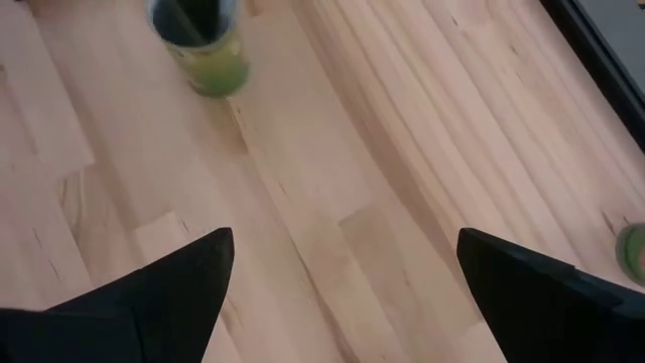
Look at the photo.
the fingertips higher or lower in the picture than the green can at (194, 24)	lower
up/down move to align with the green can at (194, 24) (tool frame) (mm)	up by 82
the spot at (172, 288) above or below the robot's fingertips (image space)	below
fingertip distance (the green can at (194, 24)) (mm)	223
